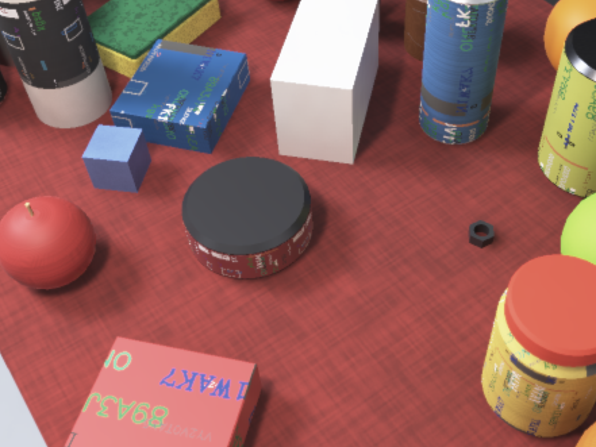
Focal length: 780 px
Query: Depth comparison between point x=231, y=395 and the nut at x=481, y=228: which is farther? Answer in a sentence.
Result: The nut at x=481, y=228, it's more distant.
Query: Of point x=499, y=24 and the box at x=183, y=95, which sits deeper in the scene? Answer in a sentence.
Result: I'd go with the box at x=183, y=95.
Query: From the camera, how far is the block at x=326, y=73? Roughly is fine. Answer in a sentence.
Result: That's 53cm.
